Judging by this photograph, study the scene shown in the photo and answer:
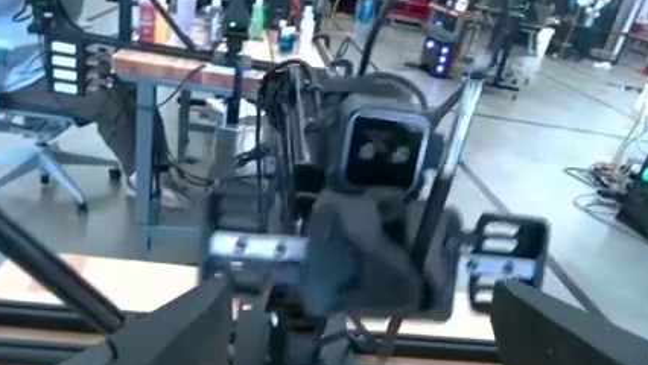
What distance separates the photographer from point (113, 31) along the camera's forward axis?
1758 mm

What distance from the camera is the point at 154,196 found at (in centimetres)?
177.5

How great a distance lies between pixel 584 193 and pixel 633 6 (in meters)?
3.078

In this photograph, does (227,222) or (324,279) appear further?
(227,222)

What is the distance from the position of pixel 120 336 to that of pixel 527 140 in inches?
194.96

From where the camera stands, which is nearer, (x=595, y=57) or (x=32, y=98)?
(x=32, y=98)

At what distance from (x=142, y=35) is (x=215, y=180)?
2.353 feet

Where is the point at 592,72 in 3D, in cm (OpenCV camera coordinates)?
(311.1, -126.9, 580.9)

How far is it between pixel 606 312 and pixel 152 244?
2038 mm

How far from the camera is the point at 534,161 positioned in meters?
4.115

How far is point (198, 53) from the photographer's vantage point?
1736 mm

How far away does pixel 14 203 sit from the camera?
2.148 m

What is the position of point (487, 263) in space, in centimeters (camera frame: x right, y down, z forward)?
(8.9, 4.5, 26.8)

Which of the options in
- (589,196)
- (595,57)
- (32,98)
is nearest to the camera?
(32,98)

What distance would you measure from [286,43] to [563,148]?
3477mm

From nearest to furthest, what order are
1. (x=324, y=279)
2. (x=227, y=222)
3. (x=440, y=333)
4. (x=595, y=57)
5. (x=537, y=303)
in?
(x=537, y=303), (x=324, y=279), (x=227, y=222), (x=440, y=333), (x=595, y=57)

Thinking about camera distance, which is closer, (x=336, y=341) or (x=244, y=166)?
(x=336, y=341)

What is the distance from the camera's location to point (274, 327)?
0.492 meters

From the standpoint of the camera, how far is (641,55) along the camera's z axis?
221.23 inches

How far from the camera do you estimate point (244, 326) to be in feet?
1.715

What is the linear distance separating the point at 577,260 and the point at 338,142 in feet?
9.233

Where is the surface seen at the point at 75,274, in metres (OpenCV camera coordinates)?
(-0.220, 0.082, 0.430)

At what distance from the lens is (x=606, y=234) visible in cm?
307.3
